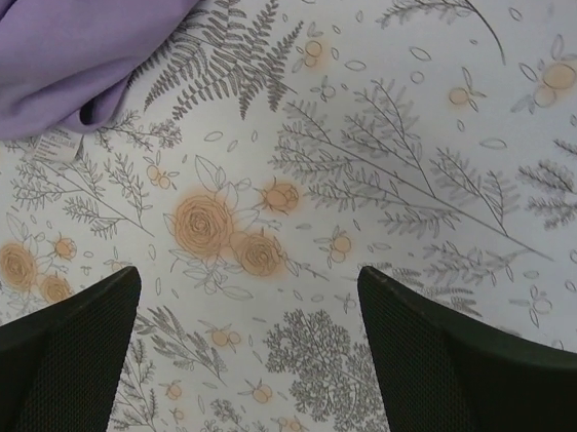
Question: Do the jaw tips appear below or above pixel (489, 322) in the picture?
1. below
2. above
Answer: 2. above

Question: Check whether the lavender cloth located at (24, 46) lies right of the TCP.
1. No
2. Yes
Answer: 1. No

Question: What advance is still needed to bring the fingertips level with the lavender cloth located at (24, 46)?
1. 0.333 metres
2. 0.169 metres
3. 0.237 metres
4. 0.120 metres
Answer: 4. 0.120 metres

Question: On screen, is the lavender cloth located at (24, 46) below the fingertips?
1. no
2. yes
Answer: 1. no

